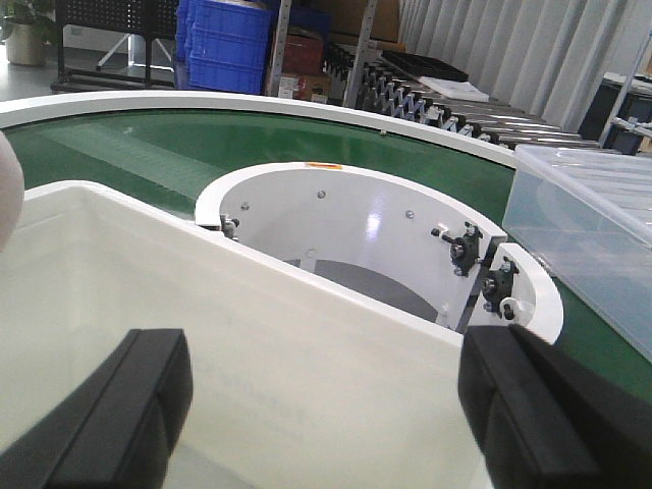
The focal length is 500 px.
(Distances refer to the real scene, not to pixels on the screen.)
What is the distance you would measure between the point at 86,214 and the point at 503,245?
72.7 centimetres

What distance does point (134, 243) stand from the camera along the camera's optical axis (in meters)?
0.411

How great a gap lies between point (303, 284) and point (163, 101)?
1189 millimetres

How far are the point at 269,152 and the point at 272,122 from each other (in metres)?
0.257

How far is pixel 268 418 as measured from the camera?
0.411 meters

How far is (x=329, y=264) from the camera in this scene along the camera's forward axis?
48.02 inches

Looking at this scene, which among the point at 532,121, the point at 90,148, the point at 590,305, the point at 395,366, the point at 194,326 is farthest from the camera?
the point at 532,121

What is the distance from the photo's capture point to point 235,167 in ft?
3.677

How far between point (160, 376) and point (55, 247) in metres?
0.375

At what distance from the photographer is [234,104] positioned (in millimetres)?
1509

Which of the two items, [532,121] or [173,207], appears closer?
[173,207]

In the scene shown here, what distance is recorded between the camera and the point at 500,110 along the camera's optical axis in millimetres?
2488

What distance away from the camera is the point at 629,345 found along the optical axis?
76.8 cm

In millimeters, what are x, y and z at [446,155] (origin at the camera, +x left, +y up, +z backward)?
(-357, 219, -1511)

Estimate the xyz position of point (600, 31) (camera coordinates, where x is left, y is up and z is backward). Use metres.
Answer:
(-1.215, 0.880, -2.265)

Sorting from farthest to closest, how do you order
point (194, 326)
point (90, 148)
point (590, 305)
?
point (90, 148), point (590, 305), point (194, 326)

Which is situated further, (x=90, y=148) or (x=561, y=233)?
(x=90, y=148)

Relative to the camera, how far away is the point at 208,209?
831 millimetres

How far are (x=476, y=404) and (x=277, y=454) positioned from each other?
0.353 meters

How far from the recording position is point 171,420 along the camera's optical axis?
102 mm

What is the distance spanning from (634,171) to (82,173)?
108.2cm

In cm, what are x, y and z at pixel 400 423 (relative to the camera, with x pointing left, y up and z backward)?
(-5.2, -13.7, -35.6)
